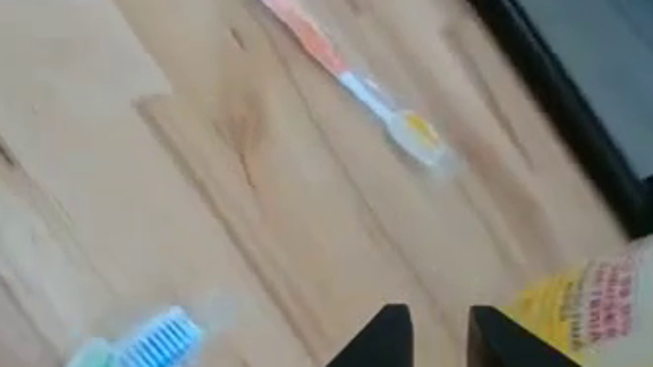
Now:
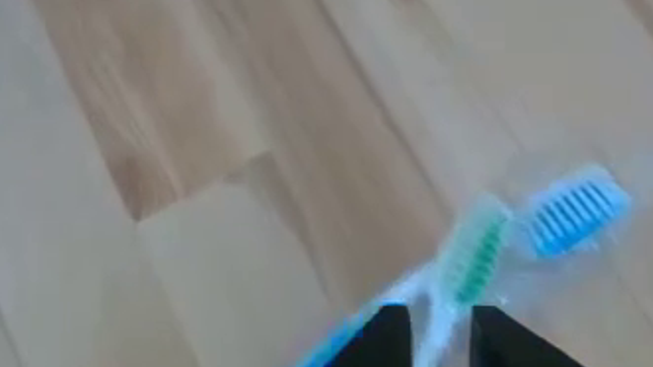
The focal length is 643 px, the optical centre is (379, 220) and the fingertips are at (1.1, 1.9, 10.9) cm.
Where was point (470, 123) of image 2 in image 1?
[72, 276]
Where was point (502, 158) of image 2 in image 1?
[100, 305]
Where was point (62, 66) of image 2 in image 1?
out of view
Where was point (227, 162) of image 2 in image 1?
out of view
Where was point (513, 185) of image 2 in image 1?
[111, 326]
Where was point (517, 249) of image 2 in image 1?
out of view
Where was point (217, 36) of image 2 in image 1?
out of view
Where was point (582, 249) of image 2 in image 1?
out of view
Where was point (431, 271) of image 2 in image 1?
out of view
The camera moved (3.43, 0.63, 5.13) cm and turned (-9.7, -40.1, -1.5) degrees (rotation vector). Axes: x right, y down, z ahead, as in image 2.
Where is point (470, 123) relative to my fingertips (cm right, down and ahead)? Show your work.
Same point in image 1: (72, 276)
Lens distortion: small
Without the rotation = (72, 276) rotated by (9.7, 40.1, 1.5) degrees = (547, 161)
Parallax in x = 547 − 470 = 77 px
Pixels from centre = 547 − 379 = 168 px
Depth = (focal length × move right − pixels from centre × move ahead) / parallax = (643 × 3.43 − 168 × 5.13) / 77 = (2205.49 − 861.84) / 77 = 1343.65 / 77 = 17.5 cm
Right of the camera = (x − centre x) × depth / focal length = (470 − 379) × 17.5 / 643 = 2.5 cm
Down from the camera = (y − centre y) × depth / focal length = (123 − 220) × 17.5 / 643 = -2.6 cm
Offset = (right, down, depth) − fingertips = (2.5, -2.6, 17.5) − (1.1, 1.9, 10.9) = (1.4, -4.5, 6.6) cm
Between the fingers? no
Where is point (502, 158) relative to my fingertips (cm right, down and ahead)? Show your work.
Same point in image 1: (100, 305)
Lens distortion: small
Without the rotation = (100, 305) rotated by (9.7, 40.1, 1.5) degrees = (572, 189)
Parallax in x = 572 − 502 = 70 px
Pixels from centre = 572 − 379 = 193 px
Depth = (focal length × move right − pixels from centre × move ahead) / parallax = (643 × 3.43 − 193 × 5.13) / 70 = (2205.49 − 990.09) / 70 = 1215.4 / 70 = 17.4 cm
Right of the camera = (x − centre x) × depth / focal length = (502 − 379) × 17.4 / 643 = 3.3 cm
Down from the camera = (y − centre y) × depth / focal length = (158 − 220) × 17.4 / 643 = -1.7 cm
Offset = (right, down, depth) − fingertips = (3.3, -1.7, 17.4) − (1.1, 1.9, 10.9) = (2.2, -3.6, 6.5) cm
Between the fingers? no
